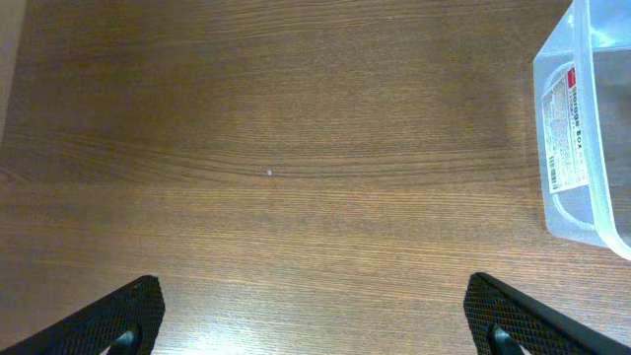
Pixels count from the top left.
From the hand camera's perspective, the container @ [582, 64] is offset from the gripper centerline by 4.9 cm up.
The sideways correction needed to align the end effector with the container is 16.3 cm right.
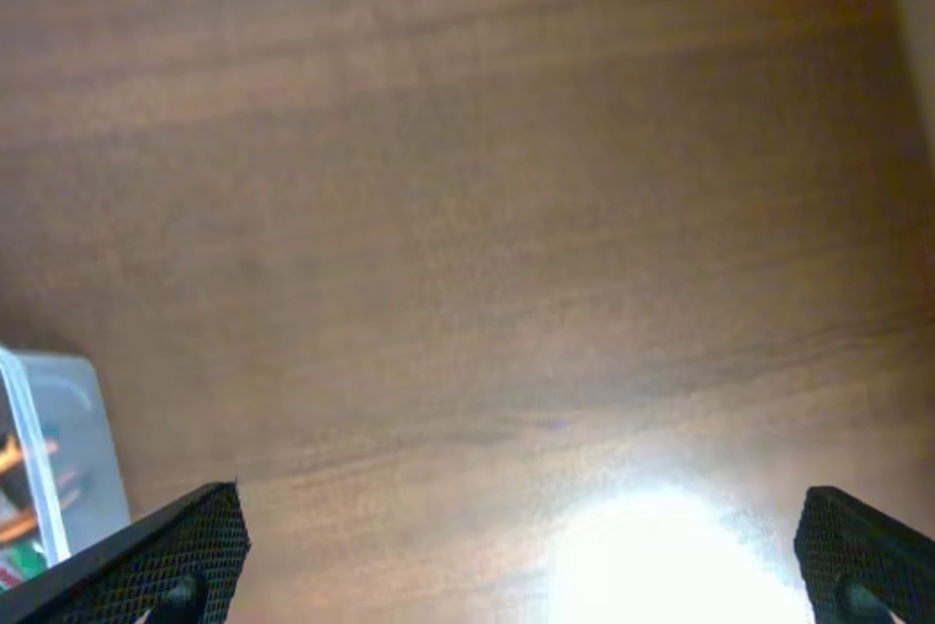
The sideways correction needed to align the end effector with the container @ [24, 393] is 25.6 cm left.
